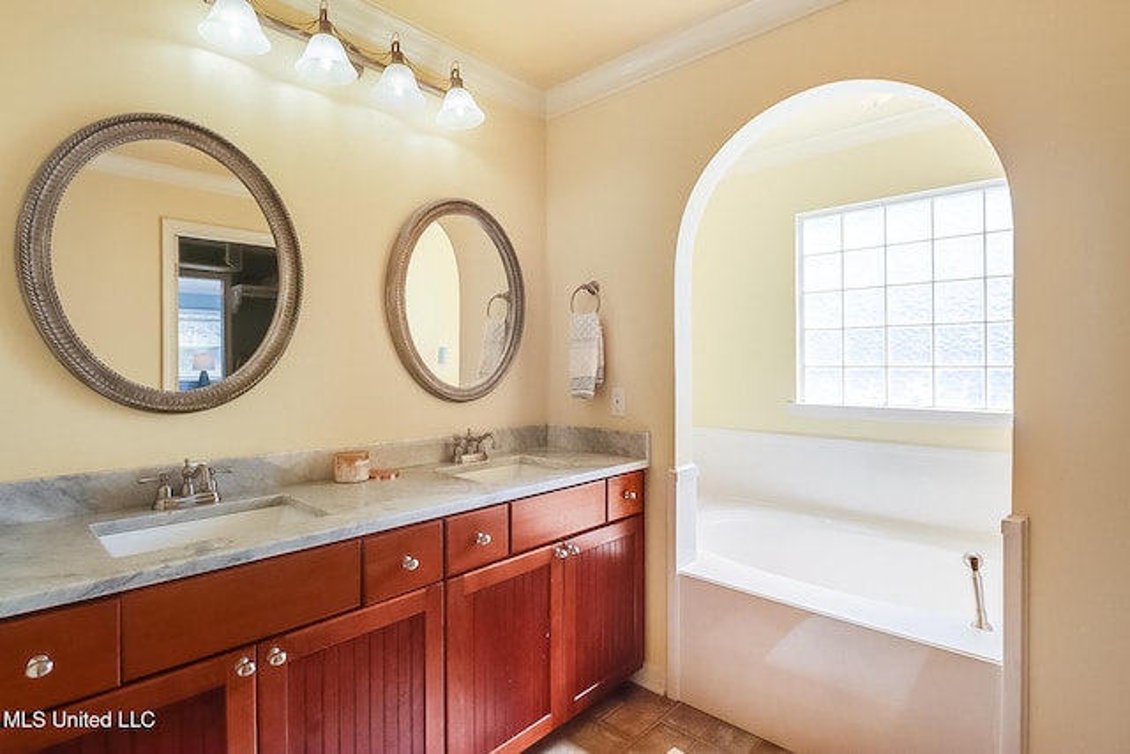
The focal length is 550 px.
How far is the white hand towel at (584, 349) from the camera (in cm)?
230.3
